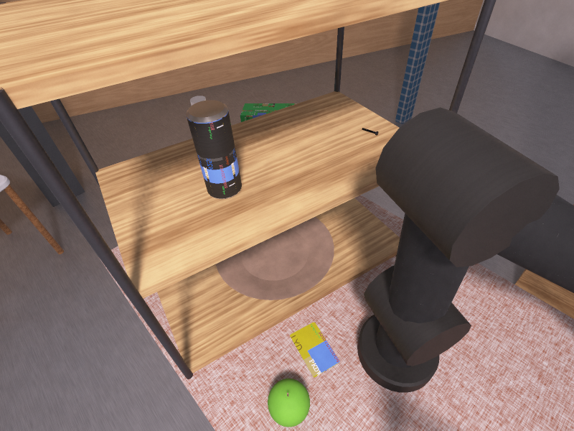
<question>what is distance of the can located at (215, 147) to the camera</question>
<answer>16.9 inches</answer>
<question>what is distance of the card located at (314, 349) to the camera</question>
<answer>23.3 inches</answer>
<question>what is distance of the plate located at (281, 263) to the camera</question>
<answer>27.9 inches</answer>
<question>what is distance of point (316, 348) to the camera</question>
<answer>23.4 inches</answer>
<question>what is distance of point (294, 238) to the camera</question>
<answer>29.7 inches</answer>
